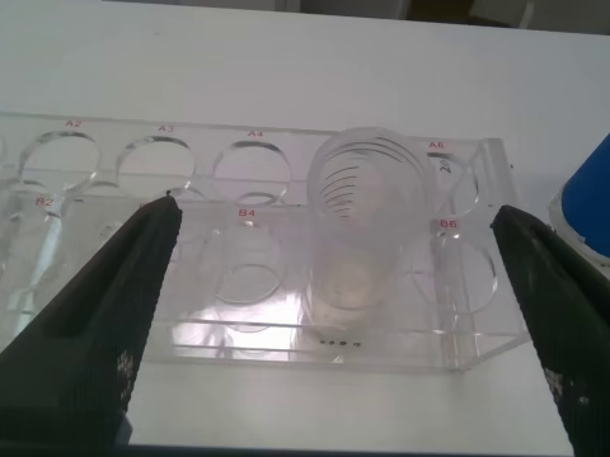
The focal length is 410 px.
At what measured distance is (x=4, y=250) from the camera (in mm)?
142

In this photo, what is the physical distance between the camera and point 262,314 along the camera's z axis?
153 mm

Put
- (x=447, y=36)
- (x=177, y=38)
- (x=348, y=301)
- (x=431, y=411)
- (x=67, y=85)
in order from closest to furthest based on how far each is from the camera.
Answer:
1. (x=348, y=301)
2. (x=431, y=411)
3. (x=67, y=85)
4. (x=177, y=38)
5. (x=447, y=36)

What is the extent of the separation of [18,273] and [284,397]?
0.117m

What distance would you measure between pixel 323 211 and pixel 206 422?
0.406 ft

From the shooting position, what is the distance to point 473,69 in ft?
0.950

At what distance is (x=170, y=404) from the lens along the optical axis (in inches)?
7.09

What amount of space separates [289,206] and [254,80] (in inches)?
5.86

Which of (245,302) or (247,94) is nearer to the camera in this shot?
(245,302)

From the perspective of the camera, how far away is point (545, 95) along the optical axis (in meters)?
0.283

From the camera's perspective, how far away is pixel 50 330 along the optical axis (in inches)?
2.98

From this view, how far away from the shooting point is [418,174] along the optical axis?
10.4cm

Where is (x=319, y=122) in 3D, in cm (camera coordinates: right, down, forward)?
(0.9, -6.7, 26.1)

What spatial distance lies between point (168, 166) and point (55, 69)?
0.171 meters

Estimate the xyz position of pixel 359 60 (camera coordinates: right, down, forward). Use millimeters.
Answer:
(37, -116, 286)

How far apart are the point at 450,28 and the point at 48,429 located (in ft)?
1.107

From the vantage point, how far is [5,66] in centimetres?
26.2

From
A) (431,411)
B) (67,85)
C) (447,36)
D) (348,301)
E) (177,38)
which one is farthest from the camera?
(447,36)

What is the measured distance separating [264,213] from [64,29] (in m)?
0.233

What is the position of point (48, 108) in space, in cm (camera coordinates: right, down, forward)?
(-15.7, -7.3, 25.0)

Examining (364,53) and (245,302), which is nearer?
(245,302)

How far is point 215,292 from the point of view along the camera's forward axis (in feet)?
0.483

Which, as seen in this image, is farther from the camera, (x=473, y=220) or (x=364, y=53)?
(x=364, y=53)
